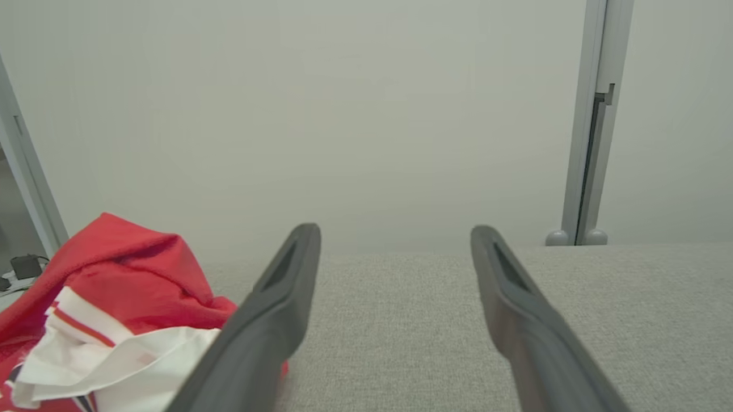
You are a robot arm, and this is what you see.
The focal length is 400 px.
<question>nearer the camera? the surface at (52, 54) or the surface at (710, 125)</question>
<answer>The surface at (710, 125) is closer.</answer>
<question>Guess how far the surface at (264, 30) is from the lens.</question>
<answer>Its depth is about 64 centimetres.</answer>
<question>Report the depth value at the surface at (540, 233).</question>
<answer>Somewhere near 71 centimetres.</answer>
<question>How far from the camera would you say the surface at (559, 175) is?</question>
<answer>66 centimetres, roughly.</answer>
<question>Checking: how far is the surface at (187, 22) from my camera right now?</question>
<answer>Roughly 65 centimetres from the viewpoint.</answer>
<question>What's the range from the camera to the surface at (227, 47)?</question>
<answer>66 centimetres or so.</answer>
<question>The surface at (264, 30) is how far from the surface at (710, 125)?</question>
<answer>Close to 74 centimetres.</answer>
